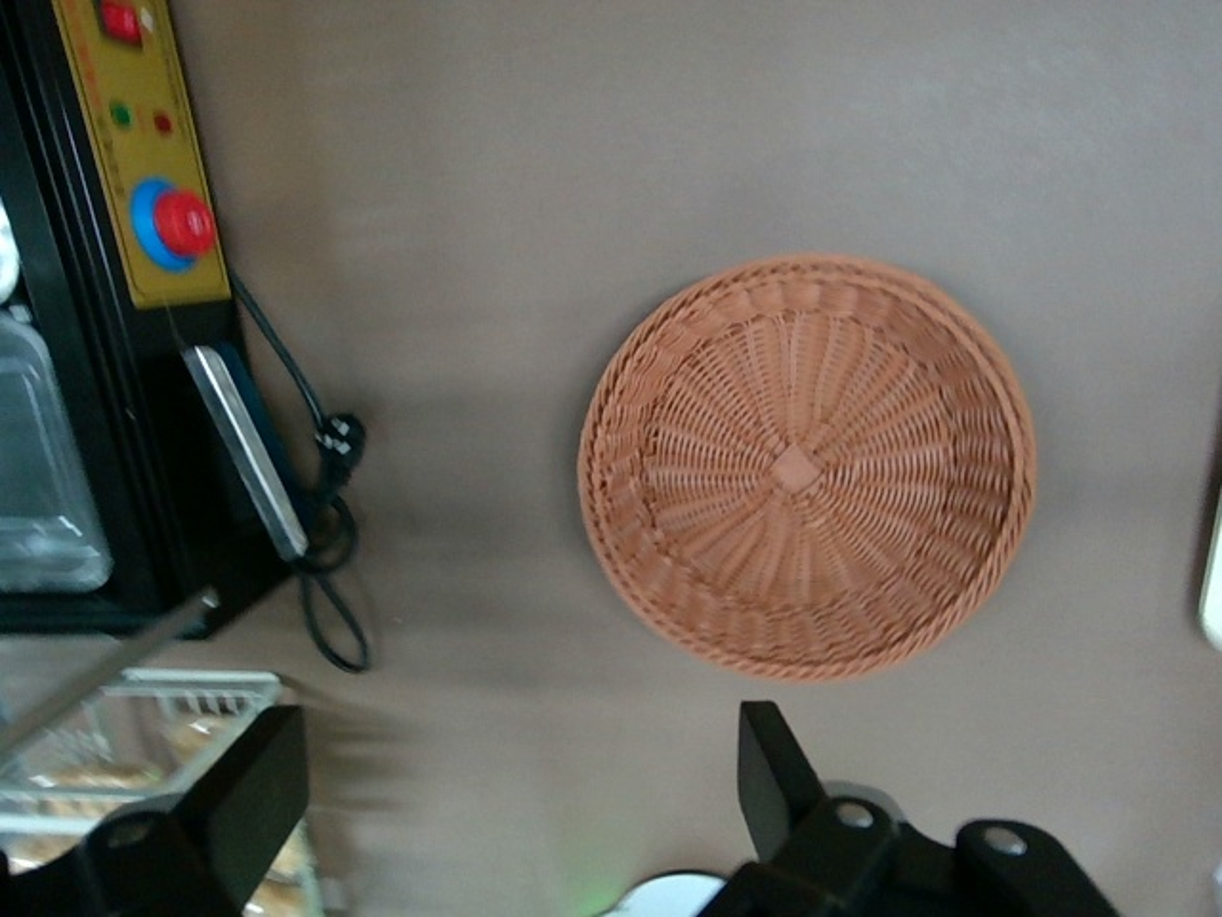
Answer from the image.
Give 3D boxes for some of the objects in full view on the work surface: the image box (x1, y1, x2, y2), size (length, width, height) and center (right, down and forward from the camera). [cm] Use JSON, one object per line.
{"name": "round wicker basket", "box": [579, 254, 1035, 680], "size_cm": [28.3, 28.2, 5.6], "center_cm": [12.6, 0.9, 51.3]}

